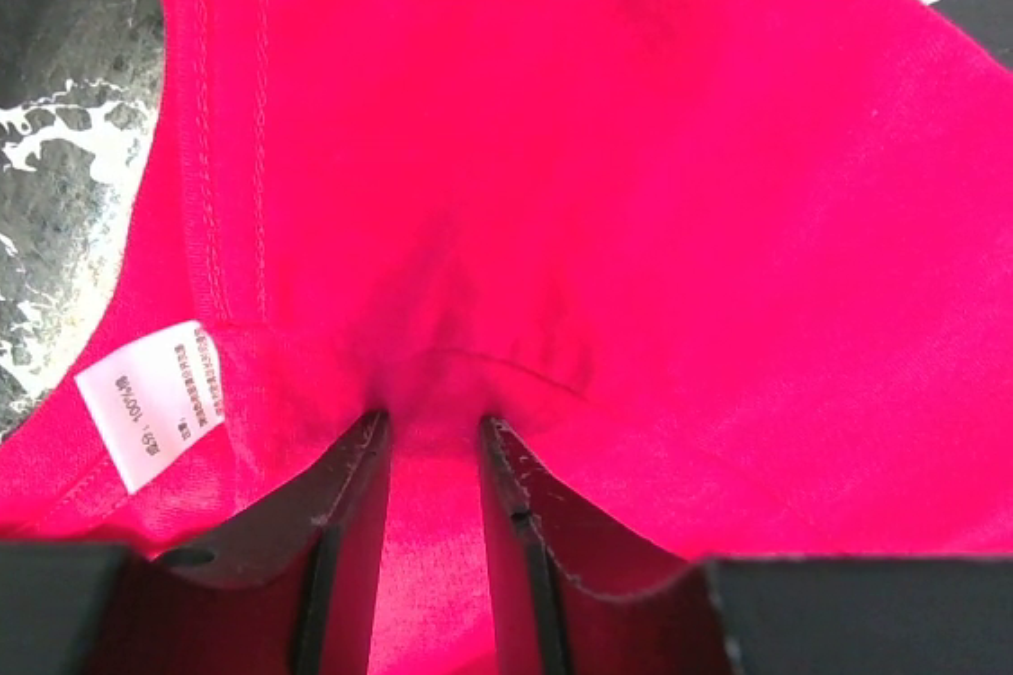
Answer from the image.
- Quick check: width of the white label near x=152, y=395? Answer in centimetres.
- The white label near x=152, y=395: about 2.5 centimetres.
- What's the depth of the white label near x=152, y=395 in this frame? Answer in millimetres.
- Around 137 millimetres.
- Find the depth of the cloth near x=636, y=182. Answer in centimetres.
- Approximately 13.2 centimetres.
